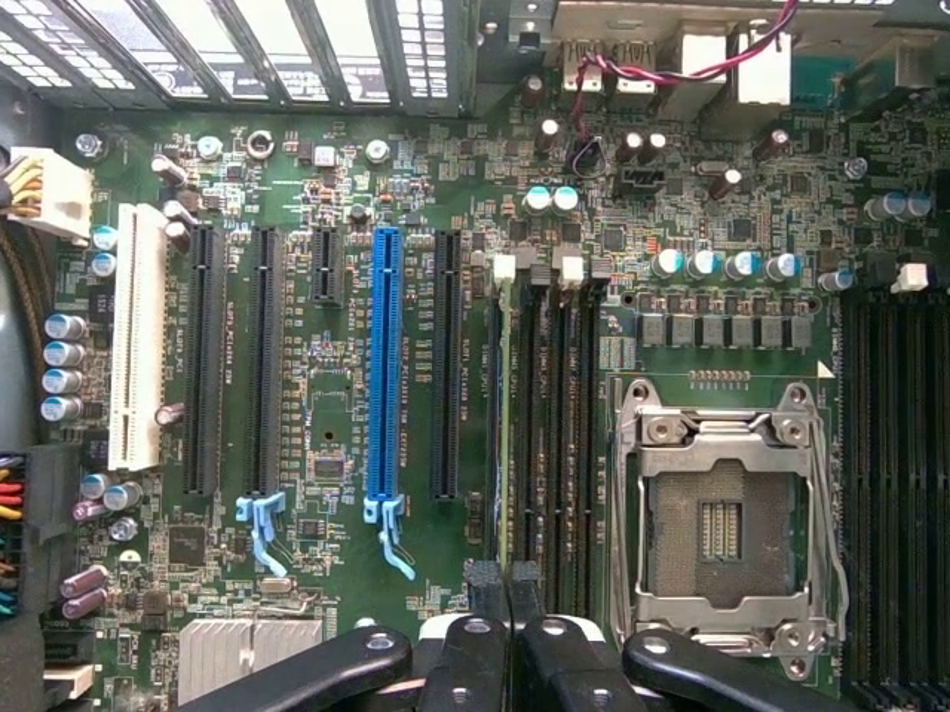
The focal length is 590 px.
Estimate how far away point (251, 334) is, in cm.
20.0
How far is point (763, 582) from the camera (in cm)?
20.1
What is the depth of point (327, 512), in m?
0.201
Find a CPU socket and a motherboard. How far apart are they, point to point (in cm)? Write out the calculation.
CPU socket: pixel (723, 545), depth ≈ 20.2 cm
Motherboard: pixel (413, 349), depth ≈ 20.3 cm
Gap across the image ≈ 12.7 cm
Depth gap = 20.3 - 20.2 = 0.1 cm
Straight-line distance = √(gap across the image² + depth gap²) = √(12.7² + 0.1²) = 12.7 cm
